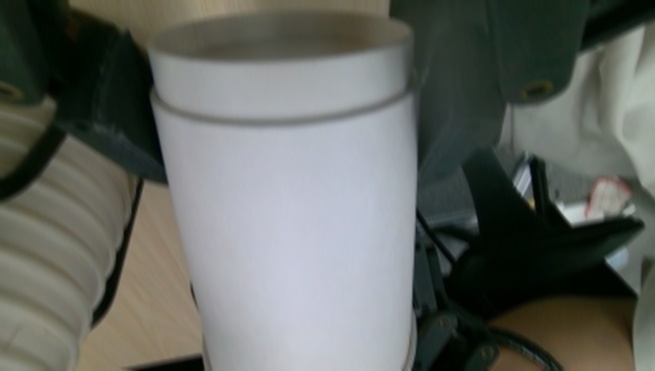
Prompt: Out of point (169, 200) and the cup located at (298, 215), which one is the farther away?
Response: point (169, 200)

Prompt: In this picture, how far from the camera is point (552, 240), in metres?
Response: 0.399 m

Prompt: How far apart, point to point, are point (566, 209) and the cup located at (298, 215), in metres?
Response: 1.892 m

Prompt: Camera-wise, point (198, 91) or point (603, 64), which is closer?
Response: point (198, 91)

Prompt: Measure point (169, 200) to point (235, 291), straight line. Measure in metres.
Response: 0.226 m

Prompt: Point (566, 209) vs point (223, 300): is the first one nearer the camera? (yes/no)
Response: no

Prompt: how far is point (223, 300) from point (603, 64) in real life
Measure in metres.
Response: 0.320 m

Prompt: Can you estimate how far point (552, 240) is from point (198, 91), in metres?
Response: 0.453 m

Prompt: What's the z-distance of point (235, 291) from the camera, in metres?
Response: 0.077 m

